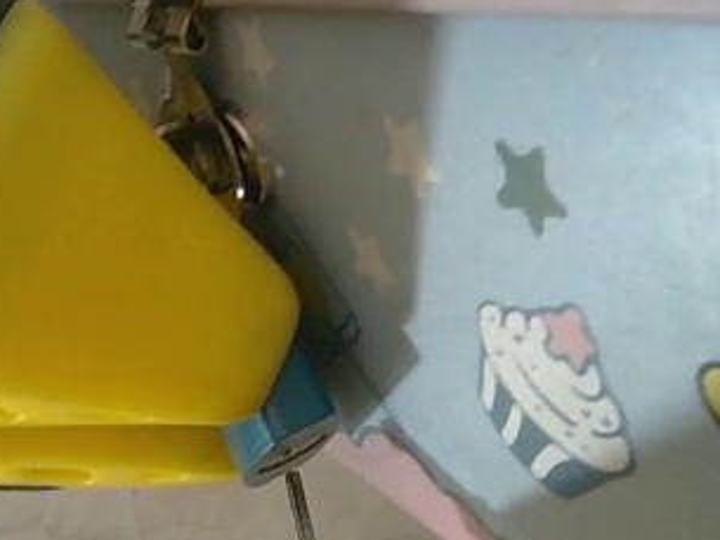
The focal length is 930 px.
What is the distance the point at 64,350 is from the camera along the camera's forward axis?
0.082 m

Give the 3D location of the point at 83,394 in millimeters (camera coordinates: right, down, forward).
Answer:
(-25, 11, 83)

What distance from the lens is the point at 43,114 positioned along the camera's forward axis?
8.4 cm

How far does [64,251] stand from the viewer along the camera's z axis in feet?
0.271

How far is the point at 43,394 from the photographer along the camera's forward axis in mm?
80

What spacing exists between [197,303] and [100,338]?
0.037 feet

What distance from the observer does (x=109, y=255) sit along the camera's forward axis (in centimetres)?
8.6

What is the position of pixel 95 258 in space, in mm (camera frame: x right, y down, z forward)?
(-24, -1, 85)

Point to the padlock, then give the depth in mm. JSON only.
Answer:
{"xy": [286, 425], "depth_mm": 99}

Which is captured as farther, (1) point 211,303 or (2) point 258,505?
(2) point 258,505

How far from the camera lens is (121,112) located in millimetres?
88

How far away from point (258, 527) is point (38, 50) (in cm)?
15.2

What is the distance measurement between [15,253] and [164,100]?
1.59 inches

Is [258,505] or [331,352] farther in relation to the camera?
[258,505]

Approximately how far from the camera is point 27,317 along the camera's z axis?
0.261 feet

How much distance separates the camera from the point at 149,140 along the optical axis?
90 mm
